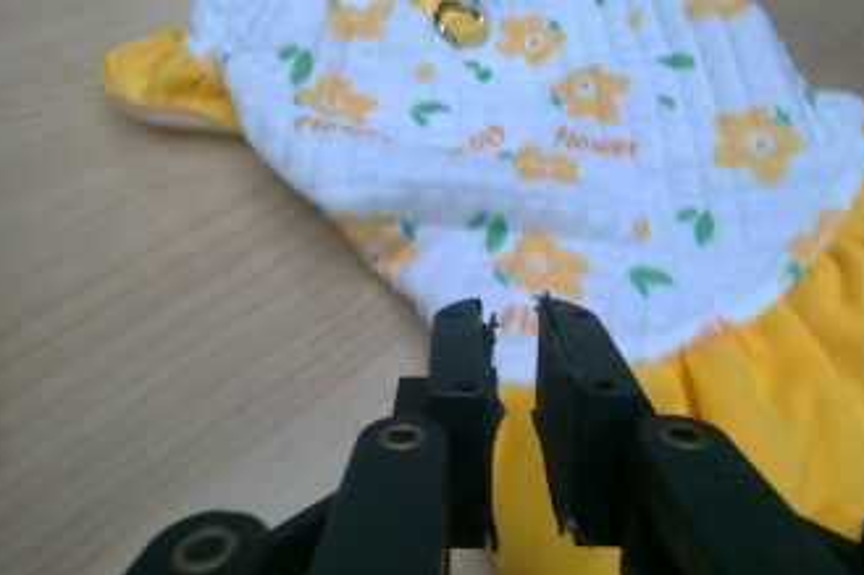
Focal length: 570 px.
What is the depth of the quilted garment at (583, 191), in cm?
18.9
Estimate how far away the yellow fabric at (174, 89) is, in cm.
20.6
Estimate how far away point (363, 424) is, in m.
0.16
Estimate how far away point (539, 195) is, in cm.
18.1
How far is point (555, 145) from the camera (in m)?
0.20
